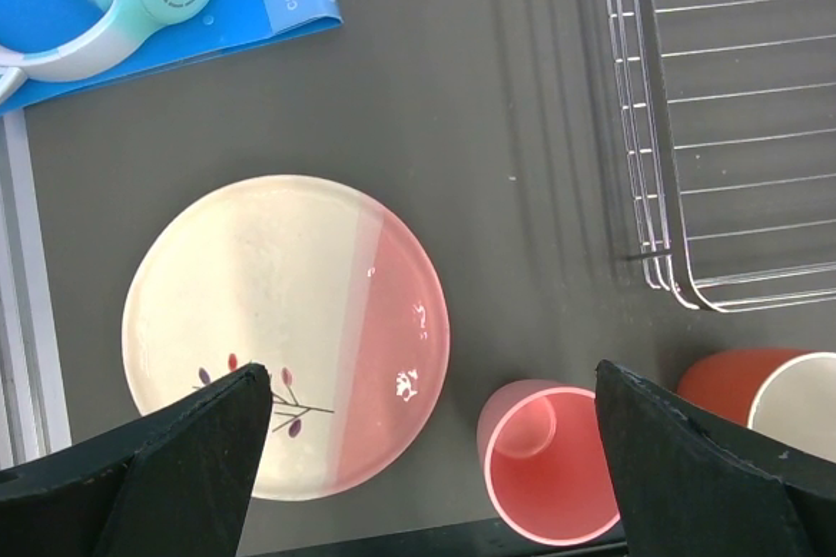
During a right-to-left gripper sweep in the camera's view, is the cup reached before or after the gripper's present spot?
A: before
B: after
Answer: A
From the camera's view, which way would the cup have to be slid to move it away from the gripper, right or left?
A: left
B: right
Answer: B
